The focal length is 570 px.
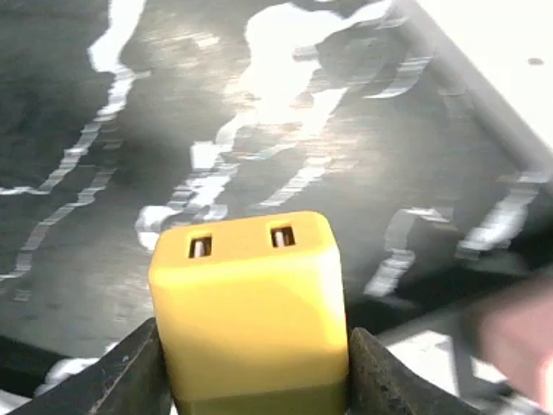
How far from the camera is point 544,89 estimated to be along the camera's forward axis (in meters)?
0.21

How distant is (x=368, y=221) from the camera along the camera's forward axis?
238mm

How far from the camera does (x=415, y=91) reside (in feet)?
0.76

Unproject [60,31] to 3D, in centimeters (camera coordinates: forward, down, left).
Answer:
(18.8, -5.6, 7.0)

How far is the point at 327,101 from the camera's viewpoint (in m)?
0.22

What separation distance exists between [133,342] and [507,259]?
0.19 metres

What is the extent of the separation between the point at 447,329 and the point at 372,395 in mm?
136

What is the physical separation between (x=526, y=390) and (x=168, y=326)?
0.474 feet

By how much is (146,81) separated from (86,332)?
0.10 metres

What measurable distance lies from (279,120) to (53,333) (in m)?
0.12

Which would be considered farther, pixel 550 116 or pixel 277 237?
pixel 550 116

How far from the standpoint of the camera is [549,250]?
0.825 feet

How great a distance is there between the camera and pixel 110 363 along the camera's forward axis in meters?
0.11

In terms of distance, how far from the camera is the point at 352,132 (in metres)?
0.23

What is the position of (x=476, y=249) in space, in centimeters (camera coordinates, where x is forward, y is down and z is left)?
(25.8, 1.9, -9.0)

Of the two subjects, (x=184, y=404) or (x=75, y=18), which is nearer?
(x=184, y=404)

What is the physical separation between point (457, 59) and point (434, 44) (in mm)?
10

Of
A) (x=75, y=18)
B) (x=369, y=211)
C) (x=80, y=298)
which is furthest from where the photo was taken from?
(x=369, y=211)

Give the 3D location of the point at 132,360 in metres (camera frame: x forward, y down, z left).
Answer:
(0.106, 0.029, 0.028)

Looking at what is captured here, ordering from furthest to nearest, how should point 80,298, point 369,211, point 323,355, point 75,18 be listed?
point 369,211 > point 80,298 > point 75,18 > point 323,355

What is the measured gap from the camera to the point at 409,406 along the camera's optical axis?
85 millimetres

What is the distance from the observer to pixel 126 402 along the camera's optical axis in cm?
9.1

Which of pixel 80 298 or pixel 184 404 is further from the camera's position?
pixel 80 298
